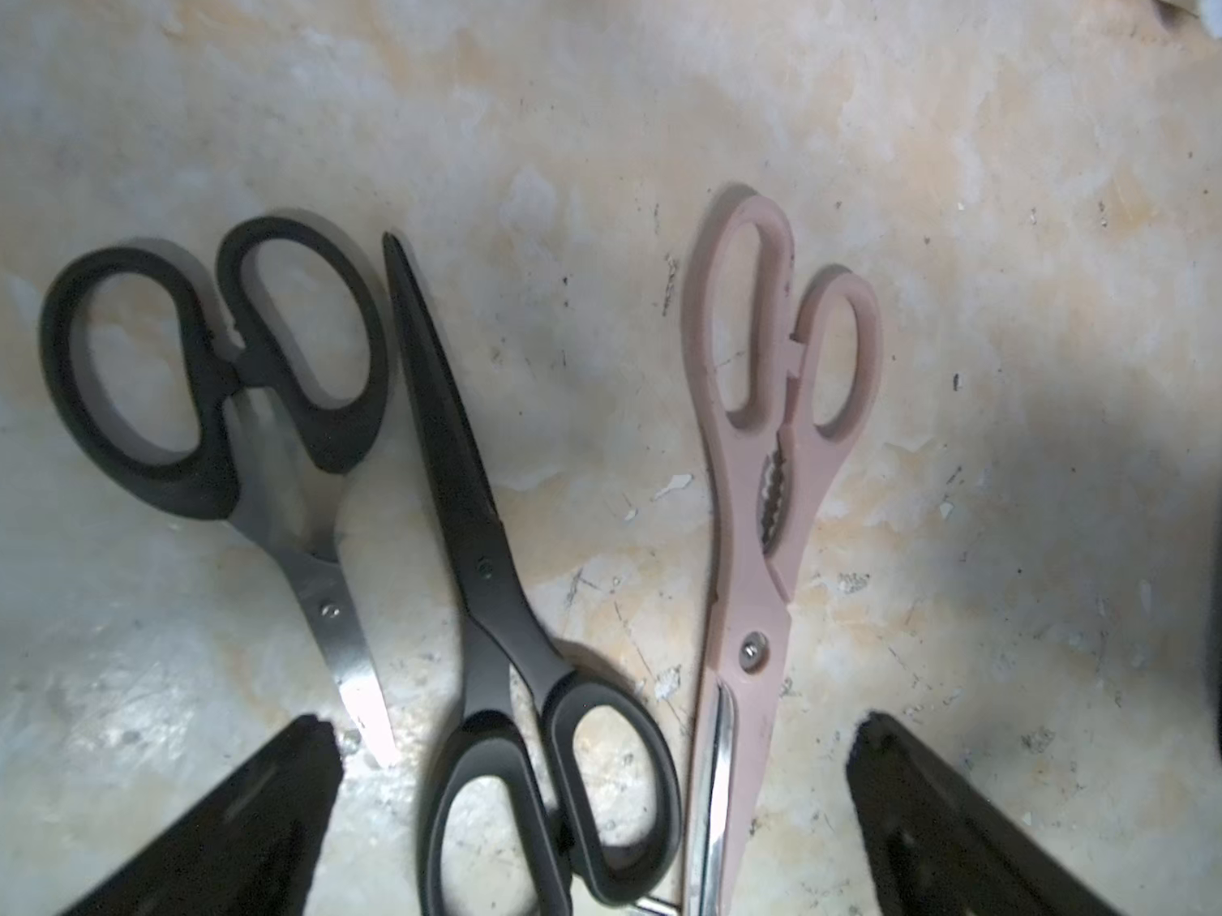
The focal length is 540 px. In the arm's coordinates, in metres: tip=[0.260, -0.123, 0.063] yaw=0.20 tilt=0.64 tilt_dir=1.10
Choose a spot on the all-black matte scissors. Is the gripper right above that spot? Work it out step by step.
All-black matte scissors: pixel (481, 566)
Where the gripper would land: (533, 651)
Error right in the picture ≈ -0.013 m
Error up in the picture ≈ 0.021 m
Picture right, in the arm's axes = (cos(yaw), sin(yaw)) = (cos(0.20), sin(0.20)) = (0.980, 0.199)
Picture up, in the arm's axes = (-sin(yaw), cos(yaw)) = (-0.199, 0.980)
Move = error right × picture right + error up × picture up = -0.013 × (0.980, 0.199) + 0.021 × (-0.199, 0.980) = (-0.017, 0.018) m
New position = tip + move = (0.260, -0.123) + (-0.017, 0.018) = (0.243, -0.105) m
Distance to move = √((-0.017)² + 0.018²) = 0.025 m
Lined up (within 0.02 m)? 0.025 ≥ 0.02, so no
